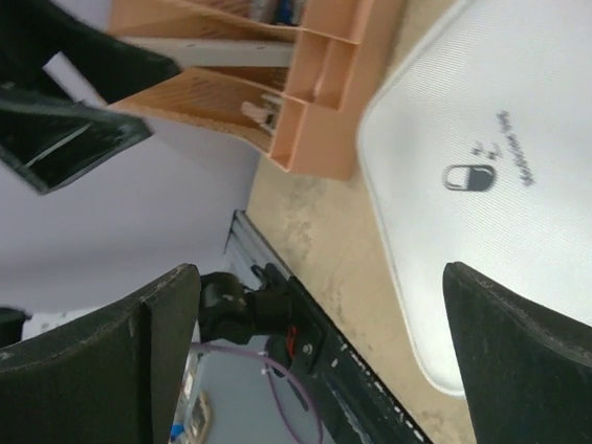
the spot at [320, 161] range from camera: 0.550 m
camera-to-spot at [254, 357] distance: 0.772 m
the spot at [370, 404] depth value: 0.505 m
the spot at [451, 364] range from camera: 0.292 m
